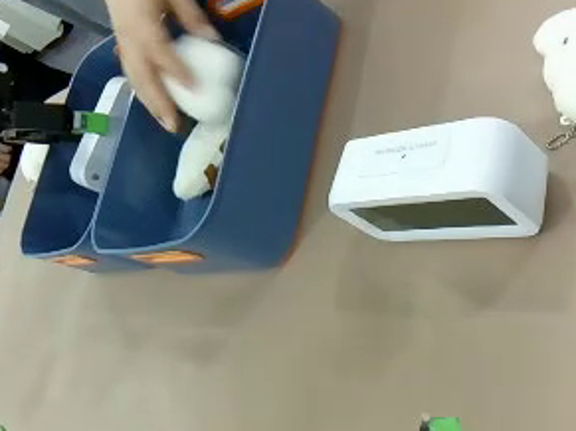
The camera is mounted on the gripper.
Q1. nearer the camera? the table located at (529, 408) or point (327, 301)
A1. the table located at (529, 408)

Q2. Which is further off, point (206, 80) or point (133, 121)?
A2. point (133, 121)

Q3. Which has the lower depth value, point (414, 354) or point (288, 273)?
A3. point (414, 354)

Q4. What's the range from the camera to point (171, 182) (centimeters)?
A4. about 73.4 cm

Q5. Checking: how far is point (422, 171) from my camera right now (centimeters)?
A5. about 41.9 cm

